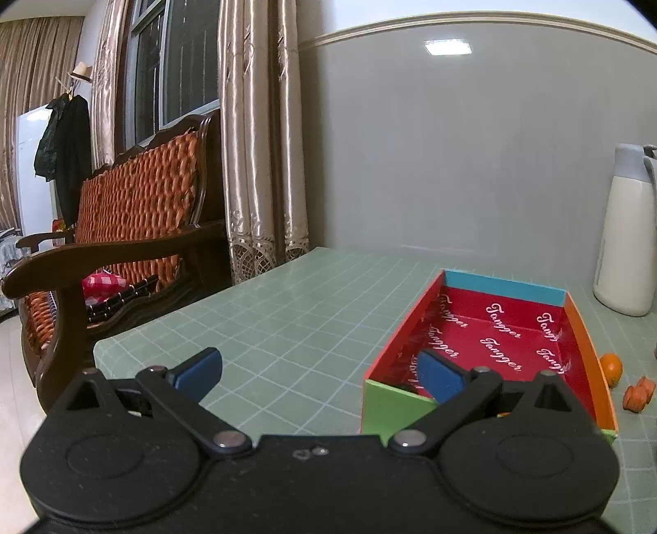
From the lens, the surface at (437, 58) is about 0.49 meters away.
From the lens, the surface at (182, 401) is about 0.07 meters away.
From the lens, the surface at (550, 292) is about 0.28 meters away.
From the lens, the surface at (96, 77) is about 1.27 meters away.
